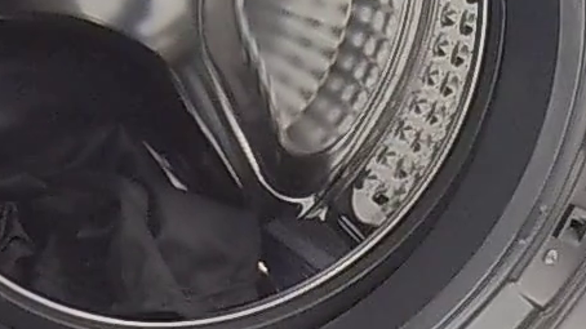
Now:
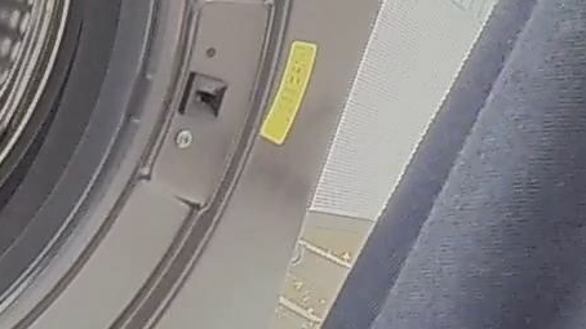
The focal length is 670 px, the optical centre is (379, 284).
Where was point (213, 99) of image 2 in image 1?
[581, 227]
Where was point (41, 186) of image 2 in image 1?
[429, 272]
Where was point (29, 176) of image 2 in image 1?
[414, 258]
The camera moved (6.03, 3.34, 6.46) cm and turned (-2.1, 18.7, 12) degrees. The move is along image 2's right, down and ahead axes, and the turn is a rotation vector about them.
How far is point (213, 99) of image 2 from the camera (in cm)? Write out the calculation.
Match in image 1: (581, 227)
Lens distortion: too large to triangulate
Depth by eye ≈ 31.7 cm
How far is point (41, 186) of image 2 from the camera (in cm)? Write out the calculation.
Match in image 1: (429, 272)
Lens distortion: too large to triangulate
Depth by eye ≈ 27.7 cm
